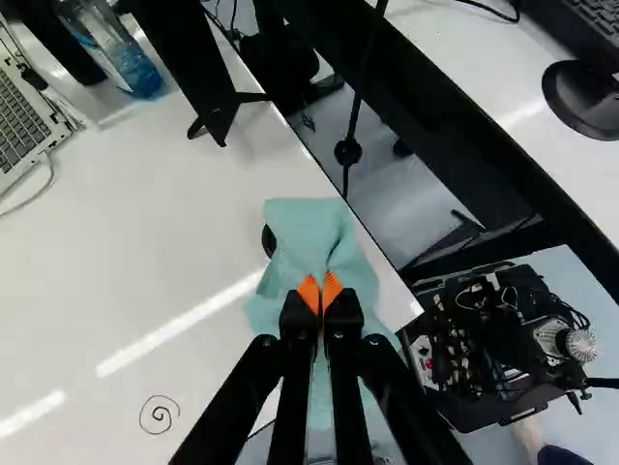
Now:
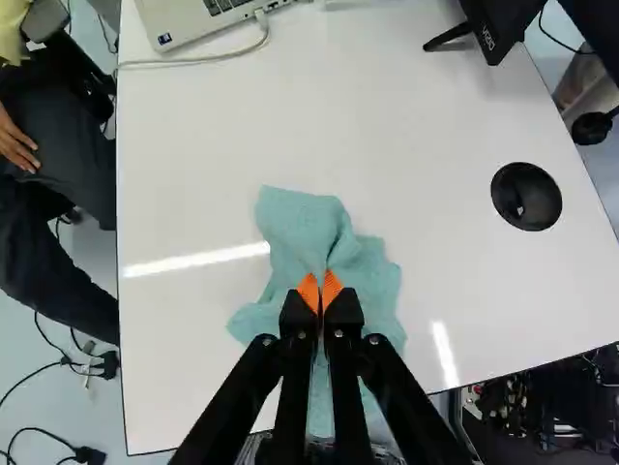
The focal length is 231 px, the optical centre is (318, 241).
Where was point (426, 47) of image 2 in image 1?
[189, 136]
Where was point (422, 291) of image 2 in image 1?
[220, 352]
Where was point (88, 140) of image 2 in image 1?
out of view
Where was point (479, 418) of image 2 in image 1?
[437, 389]
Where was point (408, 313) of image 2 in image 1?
[212, 376]
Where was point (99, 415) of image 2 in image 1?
out of view
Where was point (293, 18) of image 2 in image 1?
[74, 148]
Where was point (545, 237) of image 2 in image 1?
hidden
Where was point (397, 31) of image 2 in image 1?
[162, 130]
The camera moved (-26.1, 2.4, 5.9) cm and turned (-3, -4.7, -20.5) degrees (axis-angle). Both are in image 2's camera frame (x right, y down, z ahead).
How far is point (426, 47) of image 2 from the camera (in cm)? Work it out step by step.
Match in image 1: (189, 136)
Lens distortion: small
Without the rotation = (189, 136) rotated by (3, 4.7, 20.5) degrees = (255, 90)
Disparity in x = 255 - 426 = -171 px
Pixels from centre = 255 - 318 = -63 px
Depth = (focal length × move right - pixels from centre × move ahead) / disparity = (231 × (-26.1) - (-63) × 5.9) / (-171) = (-6029.1 - (-371.7)) / (-171) = -5657.4 / (-171) = 33.1 cm
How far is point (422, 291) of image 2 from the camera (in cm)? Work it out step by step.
Match in image 1: (220, 352)
Lens distortion: small
Without the rotation = (220, 352) rotated by (3, 4.7, 20.5) degrees = (215, 299)
Disparity in x = 215 - 422 = -207 px
Pixels from centre = 215 - 318 = -103 px
Depth = (focal length × move right - pixels from centre × move ahead) / disparity = (231 × (-26.1) - (-103) × 5.9) / (-207) = (-6029.1 - (-607.7)) / (-207) = -5421.4 / (-207) = 26.2 cm
